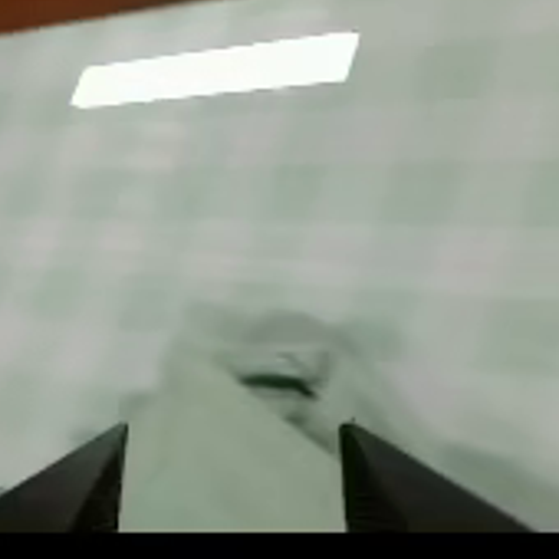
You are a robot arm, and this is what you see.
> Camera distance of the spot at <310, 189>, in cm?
Roughly 45.1 cm from the viewpoint.
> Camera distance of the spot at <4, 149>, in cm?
Roughly 59.9 cm from the viewpoint.
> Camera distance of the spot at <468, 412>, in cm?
Roughly 36.9 cm from the viewpoint.
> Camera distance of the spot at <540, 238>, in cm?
Roughly 38.1 cm from the viewpoint.
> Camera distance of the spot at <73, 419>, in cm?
Roughly 47.5 cm from the viewpoint.
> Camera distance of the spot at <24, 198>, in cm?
Roughly 56.8 cm from the viewpoint.
